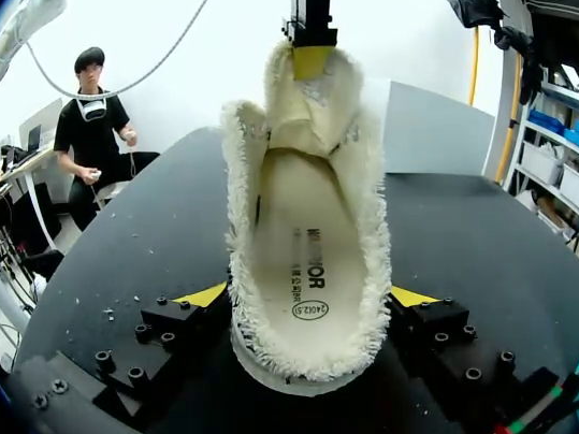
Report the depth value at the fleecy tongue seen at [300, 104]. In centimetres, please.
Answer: About 14.9 cm
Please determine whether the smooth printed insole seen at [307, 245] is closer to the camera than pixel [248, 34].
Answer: Yes
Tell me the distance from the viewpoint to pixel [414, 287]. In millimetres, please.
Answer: About 138 mm
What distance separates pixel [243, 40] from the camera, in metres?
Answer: About 1.115 m
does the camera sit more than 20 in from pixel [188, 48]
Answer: Yes
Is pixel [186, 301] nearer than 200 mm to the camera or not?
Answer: Yes
